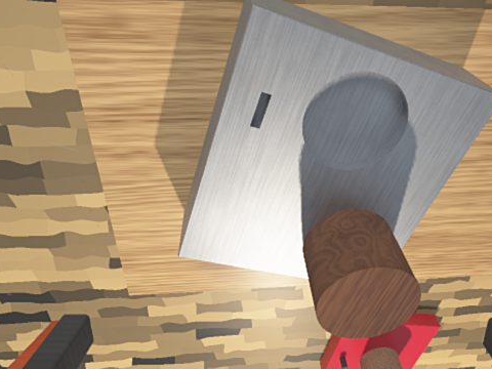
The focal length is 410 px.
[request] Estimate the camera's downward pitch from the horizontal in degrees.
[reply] 56
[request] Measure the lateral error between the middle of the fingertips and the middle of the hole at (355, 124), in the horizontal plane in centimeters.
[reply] 4.5
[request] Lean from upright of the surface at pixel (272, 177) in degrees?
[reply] 90
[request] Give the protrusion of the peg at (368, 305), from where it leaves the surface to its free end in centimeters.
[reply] 4.4
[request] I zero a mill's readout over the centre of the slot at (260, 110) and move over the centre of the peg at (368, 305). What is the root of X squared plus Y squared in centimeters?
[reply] 9.9
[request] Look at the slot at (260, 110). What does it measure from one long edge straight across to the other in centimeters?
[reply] 0.5
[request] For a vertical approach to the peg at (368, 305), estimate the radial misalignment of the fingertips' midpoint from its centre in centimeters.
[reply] 8.4
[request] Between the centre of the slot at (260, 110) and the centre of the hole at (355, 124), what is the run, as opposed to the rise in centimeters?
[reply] 4.6
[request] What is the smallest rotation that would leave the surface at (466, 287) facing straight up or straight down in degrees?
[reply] 0
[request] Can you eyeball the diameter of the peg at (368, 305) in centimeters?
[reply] 5.3
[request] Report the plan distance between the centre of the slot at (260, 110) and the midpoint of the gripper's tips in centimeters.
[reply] 1.7
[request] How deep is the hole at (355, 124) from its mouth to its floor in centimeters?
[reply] 0.7
